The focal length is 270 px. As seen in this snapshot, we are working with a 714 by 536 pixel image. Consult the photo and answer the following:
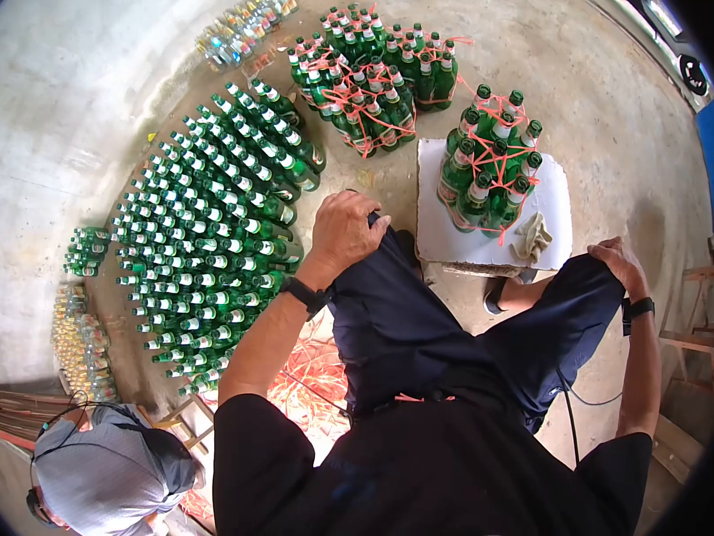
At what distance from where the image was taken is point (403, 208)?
87.2 centimetres

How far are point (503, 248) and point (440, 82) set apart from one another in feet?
1.881

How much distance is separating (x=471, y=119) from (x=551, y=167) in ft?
1.300

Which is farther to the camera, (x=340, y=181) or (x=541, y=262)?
(x=340, y=181)

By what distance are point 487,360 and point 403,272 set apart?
8.43 inches

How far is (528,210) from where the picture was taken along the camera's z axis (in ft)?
1.997

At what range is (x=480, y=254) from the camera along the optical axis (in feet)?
2.077

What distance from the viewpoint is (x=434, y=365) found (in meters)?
0.411

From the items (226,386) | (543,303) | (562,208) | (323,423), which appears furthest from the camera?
(323,423)

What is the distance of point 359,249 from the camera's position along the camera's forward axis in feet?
1.261

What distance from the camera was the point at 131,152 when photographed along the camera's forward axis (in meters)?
1.040

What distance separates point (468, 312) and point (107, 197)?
189.7 cm

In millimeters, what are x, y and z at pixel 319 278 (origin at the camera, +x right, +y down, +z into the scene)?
(-51, 14, 374)

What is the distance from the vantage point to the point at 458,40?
55.7 centimetres

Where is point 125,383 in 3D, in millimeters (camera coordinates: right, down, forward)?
(-1392, 736, 1112)

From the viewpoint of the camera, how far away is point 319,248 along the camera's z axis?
0.397 metres

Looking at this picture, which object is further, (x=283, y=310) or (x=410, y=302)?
(x=410, y=302)

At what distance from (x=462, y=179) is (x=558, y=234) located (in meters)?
0.351

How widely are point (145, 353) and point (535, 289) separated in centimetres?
164.2

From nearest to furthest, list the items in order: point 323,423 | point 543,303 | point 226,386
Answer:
point 226,386 < point 543,303 < point 323,423

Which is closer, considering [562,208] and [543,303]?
[543,303]

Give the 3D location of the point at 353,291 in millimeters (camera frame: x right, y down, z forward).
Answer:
(-6, 36, 432)

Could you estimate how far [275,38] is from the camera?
3.443ft
